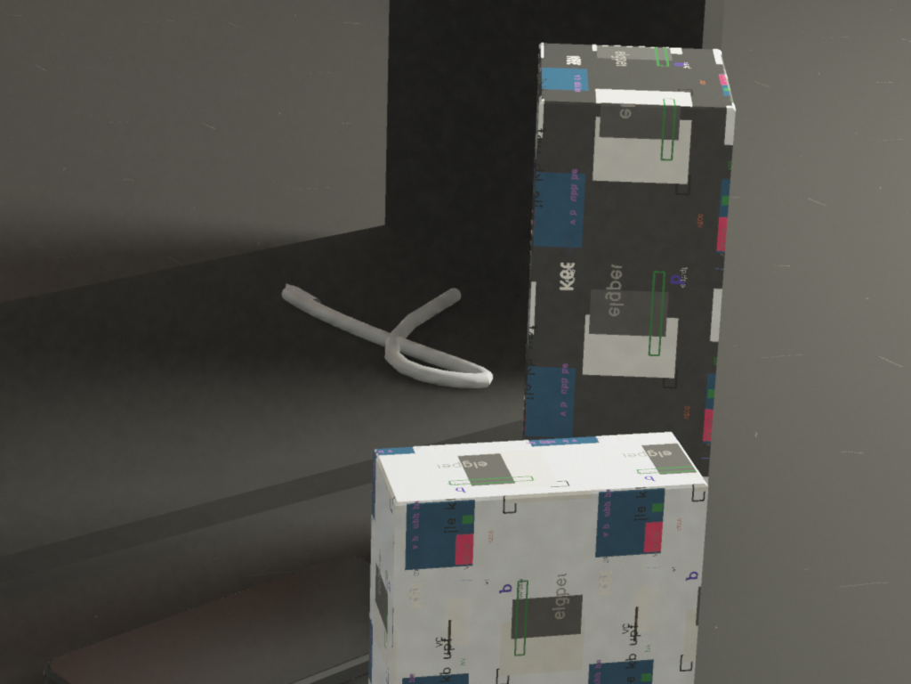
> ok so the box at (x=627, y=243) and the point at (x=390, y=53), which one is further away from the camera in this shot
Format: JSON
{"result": "point at (x=390, y=53)"}
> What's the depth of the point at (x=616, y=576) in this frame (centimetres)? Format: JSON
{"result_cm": 69.5}
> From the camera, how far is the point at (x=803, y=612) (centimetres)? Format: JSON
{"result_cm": 95.9}
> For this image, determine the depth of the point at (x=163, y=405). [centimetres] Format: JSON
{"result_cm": 109.6}
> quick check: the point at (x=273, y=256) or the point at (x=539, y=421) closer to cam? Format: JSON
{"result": "point at (x=539, y=421)"}
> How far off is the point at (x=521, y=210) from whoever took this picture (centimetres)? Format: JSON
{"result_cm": 121.7}
